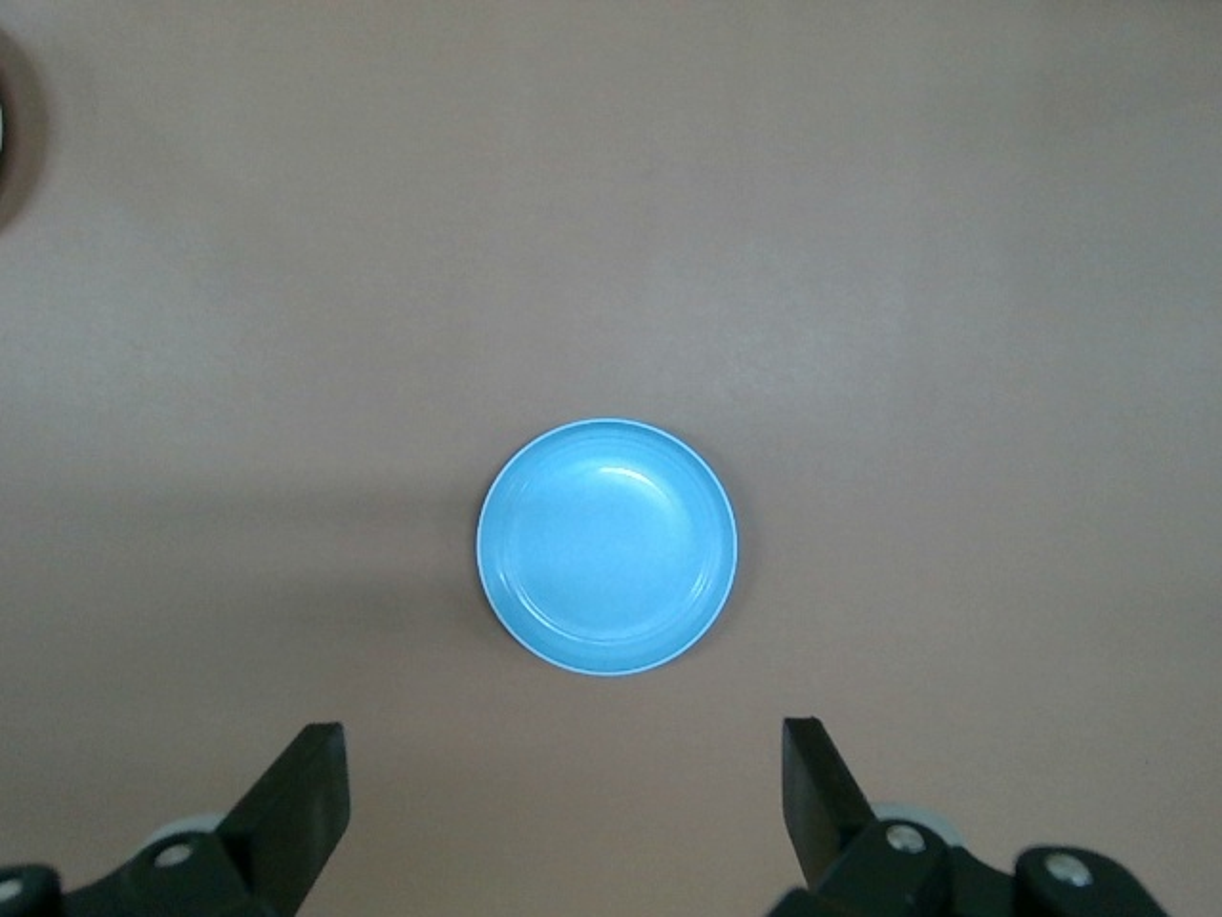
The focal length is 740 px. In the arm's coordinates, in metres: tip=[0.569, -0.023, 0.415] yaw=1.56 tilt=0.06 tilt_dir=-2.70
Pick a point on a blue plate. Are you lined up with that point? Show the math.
Blue plate: at (608, 539)
Spot straight below the gripper: (611, 506)
Offset right in the image: about -0.003 m
Offset up in the image: about -0.025 m
Image right, in the arm's axes = (cos(yaw), sin(yaw)) = (cos(1.56), sin(1.56)) = (0.011, 1.000)
Image up, in the arm's axes = (-sin(yaw), cos(yaw)) = (-1.000, 0.011)
Move = offset right * image right + offset up * image up = -0.003 * (0.011, 1.000) + (-0.025) * (-1.000, 0.011) = (0.025, -0.003) m
New position = tip + move = (0.569, -0.023) + (0.025, -0.003) = (0.594, -0.026) m
Length of the move = sqrt(0.025^2 + (-0.003)^2) = 0.025 m
Lined up (within 0.02 m)? 0.025 >= 0.02, so no
